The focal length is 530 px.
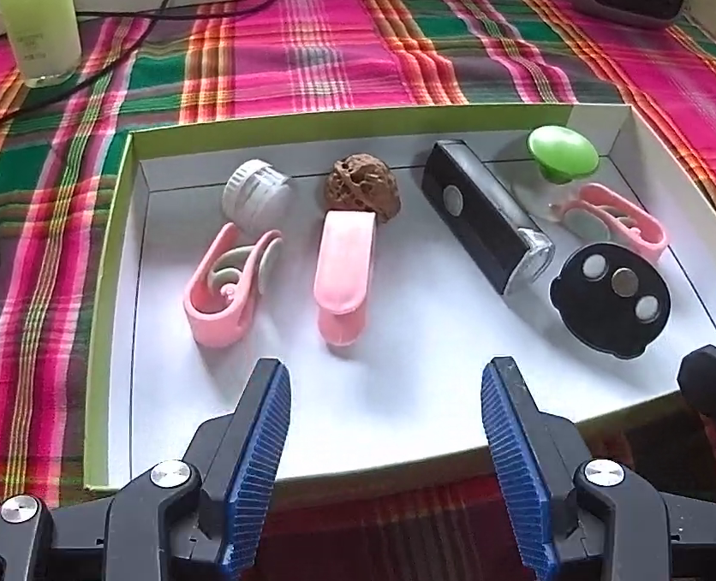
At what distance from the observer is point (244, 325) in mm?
183

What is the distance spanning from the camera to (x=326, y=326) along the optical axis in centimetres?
18.2

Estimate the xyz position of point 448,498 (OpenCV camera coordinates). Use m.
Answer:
(0.028, 0.067, 0.157)

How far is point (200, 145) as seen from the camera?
209mm

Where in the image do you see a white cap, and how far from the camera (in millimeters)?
(257, 187), 194 millimeters

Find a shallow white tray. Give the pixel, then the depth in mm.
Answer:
[110,305], 161 mm

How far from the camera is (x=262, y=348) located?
7.24 inches

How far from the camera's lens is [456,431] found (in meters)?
0.169

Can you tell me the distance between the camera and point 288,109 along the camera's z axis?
0.874 ft

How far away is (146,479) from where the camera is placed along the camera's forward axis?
8.0 centimetres

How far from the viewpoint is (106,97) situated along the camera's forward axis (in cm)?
27.1

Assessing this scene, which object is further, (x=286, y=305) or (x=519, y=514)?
(x=286, y=305)

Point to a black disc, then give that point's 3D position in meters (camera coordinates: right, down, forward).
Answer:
(611,299), at (0.095, 0.005, 0.182)

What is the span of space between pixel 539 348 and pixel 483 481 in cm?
5.6

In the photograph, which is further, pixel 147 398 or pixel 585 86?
pixel 585 86

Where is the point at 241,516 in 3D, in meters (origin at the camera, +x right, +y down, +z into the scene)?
(-0.019, 0.037, 0.079)

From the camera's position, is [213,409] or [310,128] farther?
[310,128]

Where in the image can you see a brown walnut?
[360, 187]

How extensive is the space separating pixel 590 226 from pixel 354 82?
6.12 inches

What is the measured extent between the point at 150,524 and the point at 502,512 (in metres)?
0.120

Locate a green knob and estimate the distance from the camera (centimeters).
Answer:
(563, 152), 20.9 centimeters

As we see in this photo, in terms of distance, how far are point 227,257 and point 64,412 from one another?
84 mm
